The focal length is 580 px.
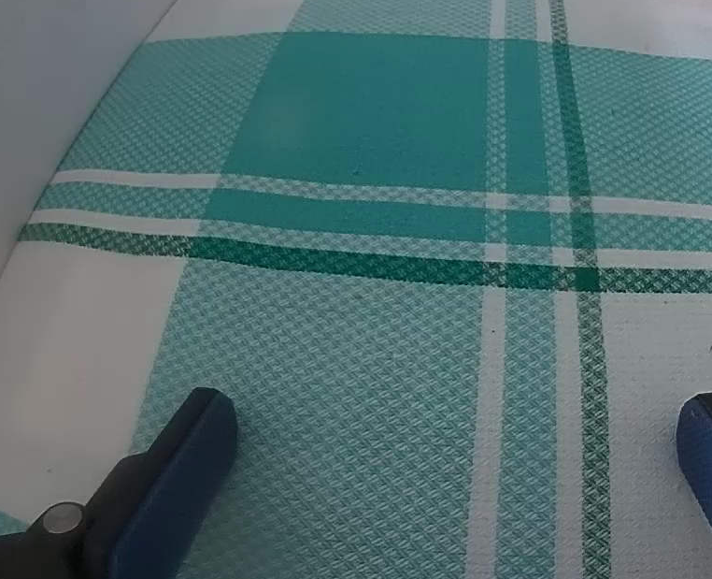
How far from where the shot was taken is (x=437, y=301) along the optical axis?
13.1cm

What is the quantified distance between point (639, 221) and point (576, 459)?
6.6 cm

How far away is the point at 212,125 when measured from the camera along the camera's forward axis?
17.4 centimetres

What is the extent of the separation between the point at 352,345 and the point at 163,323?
0.157 feet

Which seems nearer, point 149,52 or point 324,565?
point 324,565

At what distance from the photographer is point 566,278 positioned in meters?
0.13

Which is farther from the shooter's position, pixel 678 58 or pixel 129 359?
pixel 678 58

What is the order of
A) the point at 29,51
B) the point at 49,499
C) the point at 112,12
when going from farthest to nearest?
the point at 112,12
the point at 29,51
the point at 49,499

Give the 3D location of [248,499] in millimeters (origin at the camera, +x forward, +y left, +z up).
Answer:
(112, 23, -43)

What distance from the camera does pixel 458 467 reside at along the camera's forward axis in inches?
4.35

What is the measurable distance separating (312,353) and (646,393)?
7.4cm

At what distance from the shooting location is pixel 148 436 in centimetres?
12.2

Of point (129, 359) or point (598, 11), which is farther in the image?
point (598, 11)

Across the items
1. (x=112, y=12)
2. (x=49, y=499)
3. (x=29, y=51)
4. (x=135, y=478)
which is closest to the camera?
(x=135, y=478)

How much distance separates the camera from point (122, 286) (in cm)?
14.5

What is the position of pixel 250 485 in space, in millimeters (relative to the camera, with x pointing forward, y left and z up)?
(114, 23, -41)

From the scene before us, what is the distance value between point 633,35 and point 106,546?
216 mm

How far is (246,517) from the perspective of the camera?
0.11m

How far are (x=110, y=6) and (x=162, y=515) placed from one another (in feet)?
0.60

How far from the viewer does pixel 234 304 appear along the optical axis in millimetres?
138

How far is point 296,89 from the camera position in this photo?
179mm

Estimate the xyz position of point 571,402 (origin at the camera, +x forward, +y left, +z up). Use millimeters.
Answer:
(114, -44, -25)

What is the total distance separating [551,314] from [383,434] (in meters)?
0.05
